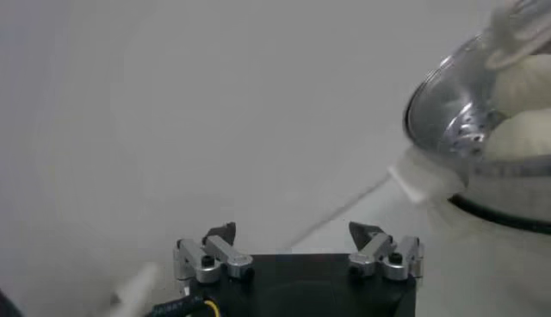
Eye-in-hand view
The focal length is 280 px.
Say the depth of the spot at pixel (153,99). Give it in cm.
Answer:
The spot at pixel (153,99) sits about 57.5 cm away.
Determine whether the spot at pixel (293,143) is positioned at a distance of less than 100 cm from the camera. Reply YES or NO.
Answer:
YES
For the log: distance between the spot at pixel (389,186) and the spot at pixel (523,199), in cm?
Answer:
42.6 cm or so.
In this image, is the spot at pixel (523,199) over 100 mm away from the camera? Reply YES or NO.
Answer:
YES
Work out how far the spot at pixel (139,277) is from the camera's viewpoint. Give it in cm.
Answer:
The depth is 72.4 cm.
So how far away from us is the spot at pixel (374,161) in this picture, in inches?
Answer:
24.5 in from the camera.
